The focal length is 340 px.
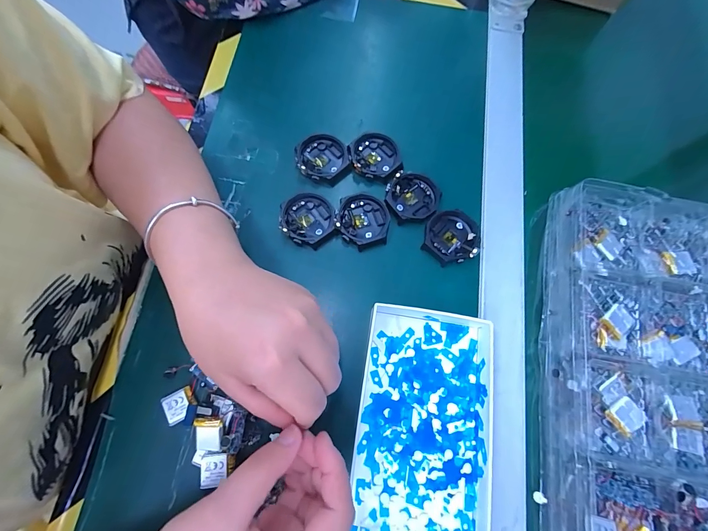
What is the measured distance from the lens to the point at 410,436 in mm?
261

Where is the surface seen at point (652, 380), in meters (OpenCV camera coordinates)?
(0.228, 0.088, 0.257)

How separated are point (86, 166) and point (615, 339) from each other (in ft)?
1.41

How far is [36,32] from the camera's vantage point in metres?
0.20

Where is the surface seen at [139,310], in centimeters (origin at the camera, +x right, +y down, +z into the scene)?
(-18.2, 3.8, 28.6)

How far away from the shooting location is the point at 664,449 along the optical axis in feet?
0.81

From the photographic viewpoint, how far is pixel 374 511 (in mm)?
247

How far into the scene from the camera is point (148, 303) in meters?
0.29

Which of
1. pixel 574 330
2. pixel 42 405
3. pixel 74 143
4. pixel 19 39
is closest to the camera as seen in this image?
pixel 19 39

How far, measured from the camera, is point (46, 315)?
20.6 cm

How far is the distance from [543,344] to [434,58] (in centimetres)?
44.8

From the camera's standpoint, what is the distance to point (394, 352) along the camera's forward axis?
284 mm

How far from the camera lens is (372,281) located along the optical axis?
1.094 ft

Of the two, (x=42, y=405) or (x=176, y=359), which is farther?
(x=176, y=359)

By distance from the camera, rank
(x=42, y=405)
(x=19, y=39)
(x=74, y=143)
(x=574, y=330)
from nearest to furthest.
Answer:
(x=19, y=39), (x=42, y=405), (x=74, y=143), (x=574, y=330)

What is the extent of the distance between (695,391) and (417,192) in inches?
10.72

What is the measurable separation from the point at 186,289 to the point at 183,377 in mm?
103

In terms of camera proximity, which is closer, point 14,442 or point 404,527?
point 14,442

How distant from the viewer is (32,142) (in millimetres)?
214

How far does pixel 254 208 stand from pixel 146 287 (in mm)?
115

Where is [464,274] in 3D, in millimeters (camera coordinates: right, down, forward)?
(103, 9, 313)

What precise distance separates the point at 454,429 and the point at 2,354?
0.30 metres

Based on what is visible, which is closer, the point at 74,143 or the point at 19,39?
the point at 19,39
